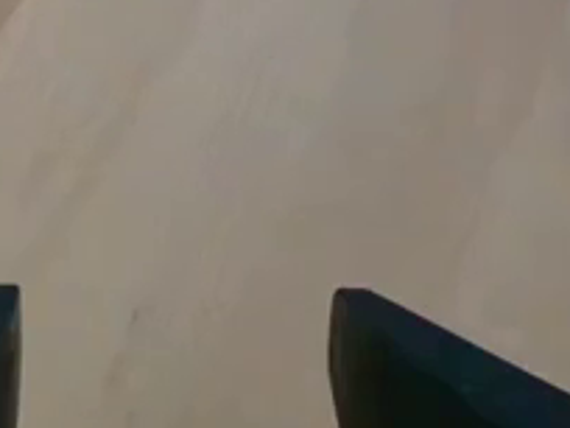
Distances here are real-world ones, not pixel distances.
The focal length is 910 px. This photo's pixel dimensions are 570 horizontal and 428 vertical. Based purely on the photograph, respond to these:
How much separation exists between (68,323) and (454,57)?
0.128 meters

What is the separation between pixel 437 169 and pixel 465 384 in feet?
0.558

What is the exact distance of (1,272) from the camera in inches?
8.89

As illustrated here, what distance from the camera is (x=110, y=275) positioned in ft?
0.753

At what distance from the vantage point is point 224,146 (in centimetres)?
24.5

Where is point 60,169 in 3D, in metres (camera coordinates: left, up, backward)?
(0.061, 0.012, -0.237)

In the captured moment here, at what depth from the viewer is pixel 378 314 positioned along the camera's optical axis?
0.102m

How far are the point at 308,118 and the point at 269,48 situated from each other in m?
0.024

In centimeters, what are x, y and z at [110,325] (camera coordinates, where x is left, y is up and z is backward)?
(4.4, -2.8, -22.5)

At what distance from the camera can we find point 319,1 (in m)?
0.264

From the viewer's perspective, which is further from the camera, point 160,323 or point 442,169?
point 442,169

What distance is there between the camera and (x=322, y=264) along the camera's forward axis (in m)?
0.238

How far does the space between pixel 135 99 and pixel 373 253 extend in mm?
75

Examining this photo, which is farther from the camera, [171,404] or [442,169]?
[442,169]

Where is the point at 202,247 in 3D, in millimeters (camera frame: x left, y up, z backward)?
(22, -9, -235)

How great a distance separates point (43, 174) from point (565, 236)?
0.135 m

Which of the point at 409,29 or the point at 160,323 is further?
the point at 409,29

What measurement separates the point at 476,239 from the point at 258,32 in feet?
0.264

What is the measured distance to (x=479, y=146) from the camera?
0.254 m

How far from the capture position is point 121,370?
0.222 metres

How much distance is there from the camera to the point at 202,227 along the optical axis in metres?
0.237
